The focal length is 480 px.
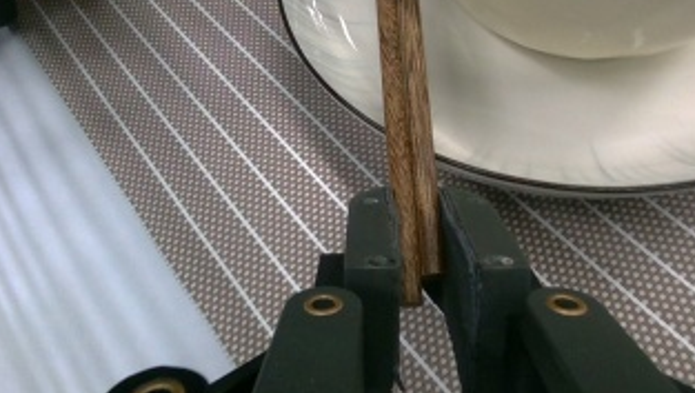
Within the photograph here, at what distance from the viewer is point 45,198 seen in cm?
16.9

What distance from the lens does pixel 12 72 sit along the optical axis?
0.662 ft

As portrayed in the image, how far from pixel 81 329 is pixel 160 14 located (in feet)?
0.417

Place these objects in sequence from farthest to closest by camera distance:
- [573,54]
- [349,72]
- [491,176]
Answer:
[349,72] → [573,54] → [491,176]

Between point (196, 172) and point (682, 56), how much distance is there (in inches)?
6.11

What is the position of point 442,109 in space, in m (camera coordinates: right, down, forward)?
(0.029, -0.026, 0.144)

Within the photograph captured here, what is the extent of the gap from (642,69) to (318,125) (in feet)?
0.332

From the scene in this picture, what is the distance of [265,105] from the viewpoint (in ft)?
0.557

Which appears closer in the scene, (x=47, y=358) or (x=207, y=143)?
(x=47, y=358)

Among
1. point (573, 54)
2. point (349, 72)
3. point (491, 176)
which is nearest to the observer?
point (491, 176)

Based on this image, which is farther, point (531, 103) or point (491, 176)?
point (531, 103)

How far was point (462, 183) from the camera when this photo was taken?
0.143 metres

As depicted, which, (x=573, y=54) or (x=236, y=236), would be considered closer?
(x=573, y=54)

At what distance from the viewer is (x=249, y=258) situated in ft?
0.473

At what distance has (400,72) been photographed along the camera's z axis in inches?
3.64

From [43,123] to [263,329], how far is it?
12.2 centimetres

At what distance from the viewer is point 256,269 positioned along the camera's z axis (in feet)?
0.467

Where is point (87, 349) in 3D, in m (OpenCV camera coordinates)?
(-0.074, 0.044, 0.142)

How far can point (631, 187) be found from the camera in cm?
9.8

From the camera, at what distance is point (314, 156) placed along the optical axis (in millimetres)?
156

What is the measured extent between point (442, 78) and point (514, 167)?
0.134 ft

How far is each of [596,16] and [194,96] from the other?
0.132m

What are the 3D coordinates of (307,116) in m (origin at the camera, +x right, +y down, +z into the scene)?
(-0.013, -0.027, 0.164)
